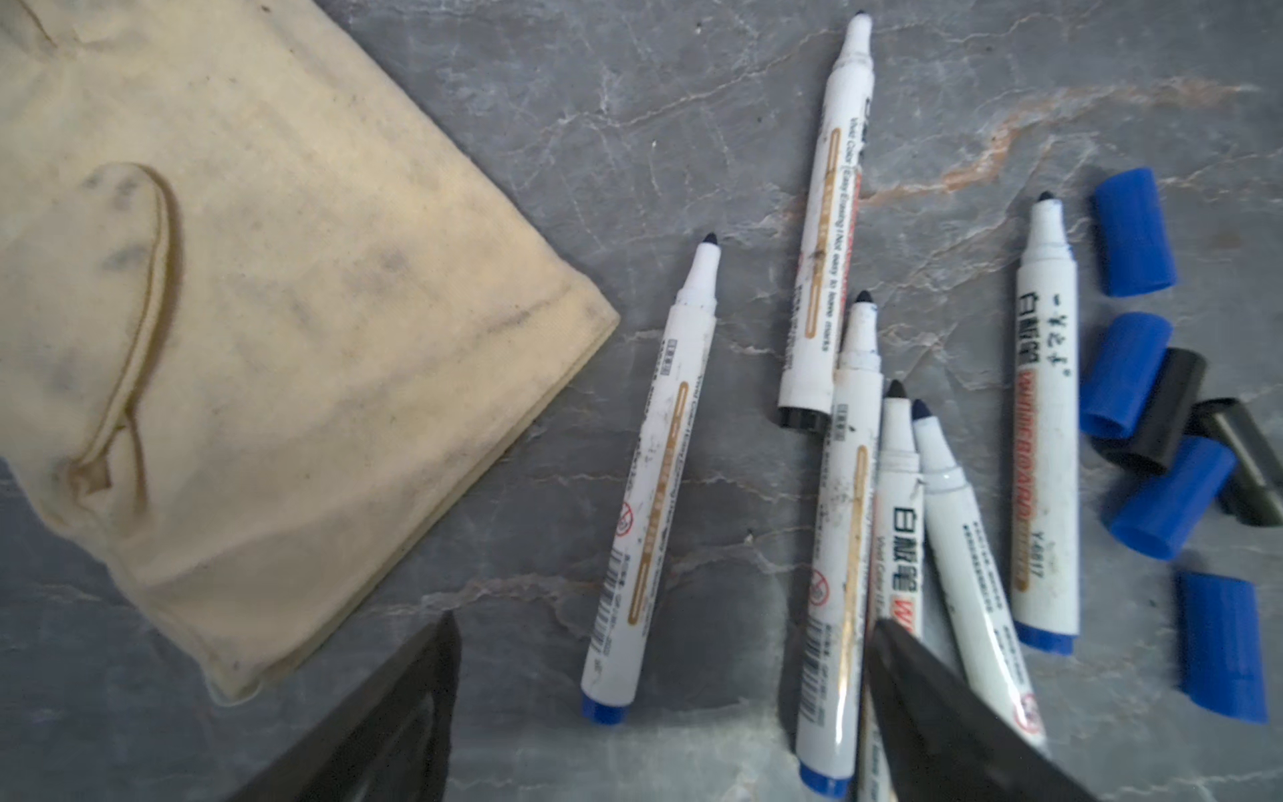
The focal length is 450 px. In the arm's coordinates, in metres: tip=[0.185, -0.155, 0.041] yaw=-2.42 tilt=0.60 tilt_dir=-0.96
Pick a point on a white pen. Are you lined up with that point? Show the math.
White pen: pixel (612, 666)
Where the gripper would land if lowered vertically: (638, 612)
Gap right in the picture ≈ -0.006 m
Gap up in the picture ≈ -0.013 m
Picture right, in the arm's axes = (cos(yaw), sin(yaw)) = (cos(-2.42), sin(-2.42)) = (-0.751, -0.661)
Picture up, in the arm's axes = (-sin(yaw), cos(yaw)) = (0.661, -0.751)
Move = gap right × picture right + gap up × picture up = -0.006 × (-0.751, -0.661) + (-0.013) × (0.661, -0.751) = (-0.004, 0.014) m
Target = tip + move = (0.185, -0.155) + (-0.004, 0.014) = (0.181, -0.141) m
Distance to move = √((-0.004)² + 0.014²) = 0.015 m
Lined up (within 0.02 m)? 0.015 < 0.02, so yes
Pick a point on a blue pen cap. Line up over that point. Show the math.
Blue pen cap: pixel (1133, 349)
Where the gripper would land if lowered vertically: (638, 612)
Gap right in the picture ≈ 0.144 m
Gap up in the picture ≈ 0.067 m
Picture right, in the arm's axes = (cos(yaw), sin(yaw)) = (cos(-2.42), sin(-2.42)) = (-0.751, -0.661)
Picture up, in the arm's axes = (-sin(yaw), cos(yaw)) = (0.661, -0.751)
Move = gap right × picture right + gap up × picture up = 0.144 × (-0.751, -0.661) + 0.067 × (0.661, -0.751) = (-0.064, -0.146) m
Target = tip + move = (0.185, -0.155) + (-0.064, -0.146) = (0.121, -0.301) m
Distance to move = √((-0.064)² + (-0.146)²) = 0.159 m
Already lined up (within 0.02 m)? 0.159 ≥ 0.02, so no
